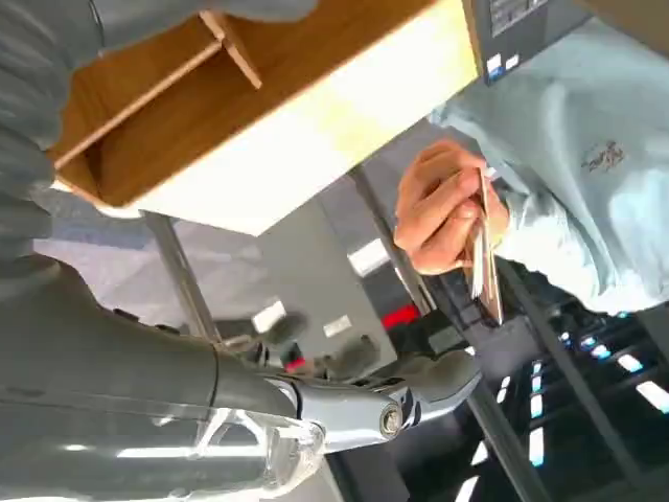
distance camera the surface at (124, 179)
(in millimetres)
227 mm.

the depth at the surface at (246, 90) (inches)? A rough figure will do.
8 in.

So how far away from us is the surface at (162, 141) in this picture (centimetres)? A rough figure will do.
22 cm.

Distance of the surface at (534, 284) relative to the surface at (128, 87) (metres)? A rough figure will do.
3.34 m.

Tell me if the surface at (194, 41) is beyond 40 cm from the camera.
No.

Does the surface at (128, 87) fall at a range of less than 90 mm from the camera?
No.

